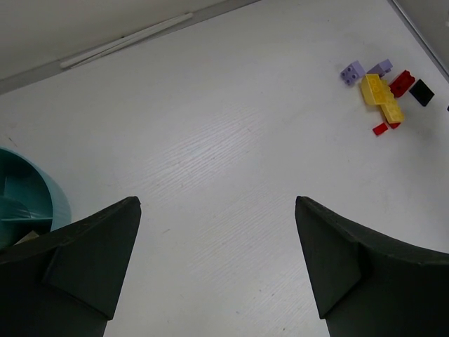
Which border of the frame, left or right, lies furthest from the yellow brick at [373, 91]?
Left.
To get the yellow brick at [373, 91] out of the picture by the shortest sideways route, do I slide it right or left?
Right.
